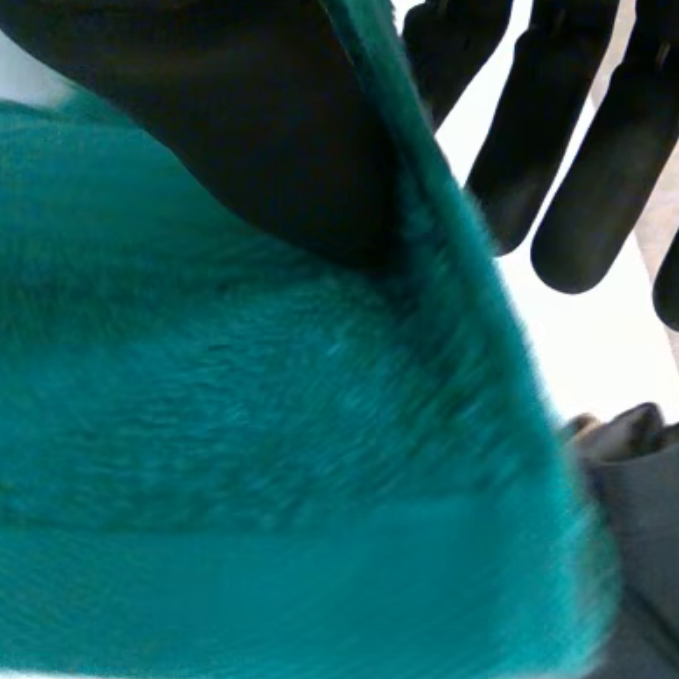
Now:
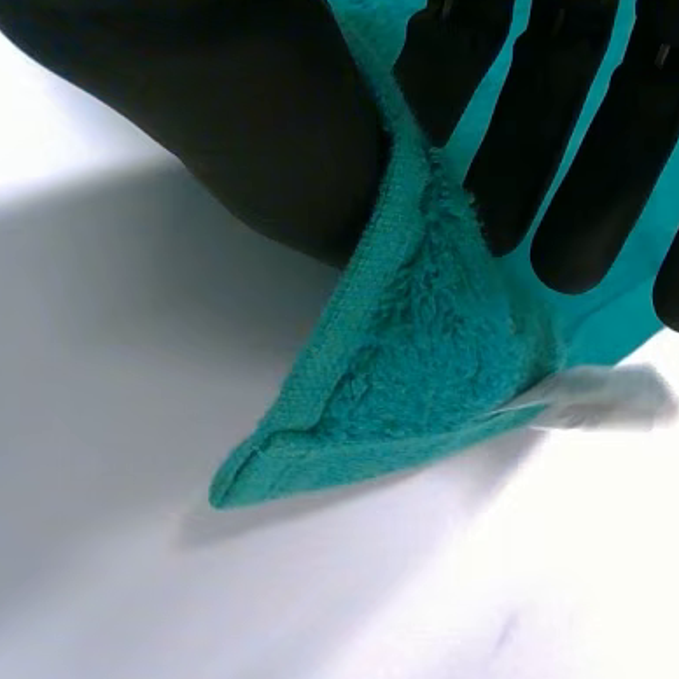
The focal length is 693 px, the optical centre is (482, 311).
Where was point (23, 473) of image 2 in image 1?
out of view
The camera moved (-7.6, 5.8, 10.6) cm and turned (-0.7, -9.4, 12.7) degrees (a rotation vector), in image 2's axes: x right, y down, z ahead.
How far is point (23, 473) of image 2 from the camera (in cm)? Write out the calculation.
Same point in image 1: out of view, so can't triangulate
Estimated depth ≈ 13.0 cm
